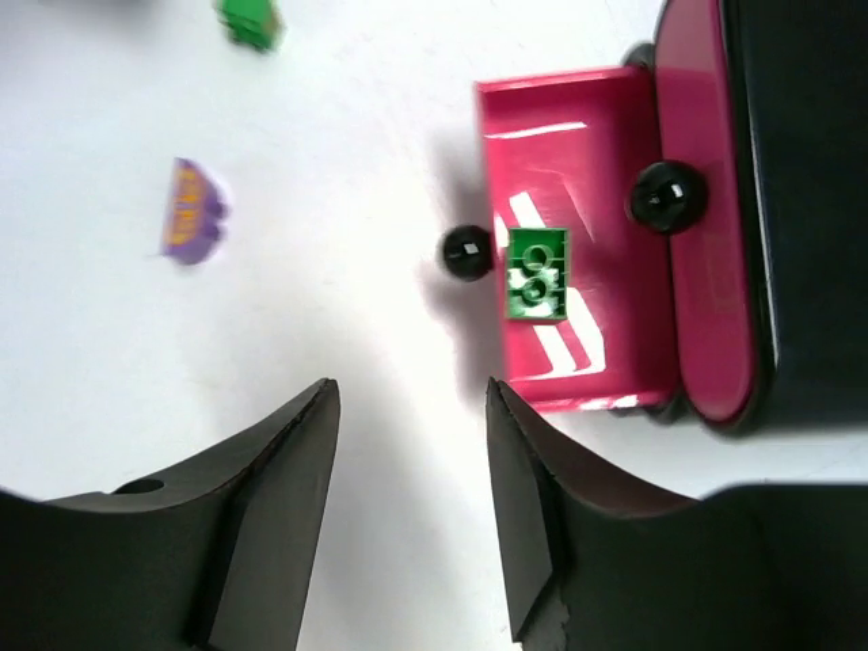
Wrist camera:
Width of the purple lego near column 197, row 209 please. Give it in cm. The purple lego near column 197, row 209 has a width of 3.4cm.
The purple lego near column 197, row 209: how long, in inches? Based on the photo, the length of the purple lego near column 197, row 209 is estimated at 2.4in.
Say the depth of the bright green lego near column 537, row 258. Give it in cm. The camera sees the bright green lego near column 537, row 258 at a depth of 28.0cm.
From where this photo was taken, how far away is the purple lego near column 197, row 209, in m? In camera coordinates, the purple lego near column 197, row 209 has a depth of 0.331m.
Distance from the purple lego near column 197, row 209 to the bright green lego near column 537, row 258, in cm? distance from the bright green lego near column 537, row 258 to the purple lego near column 197, row 209 is roughly 21.3cm
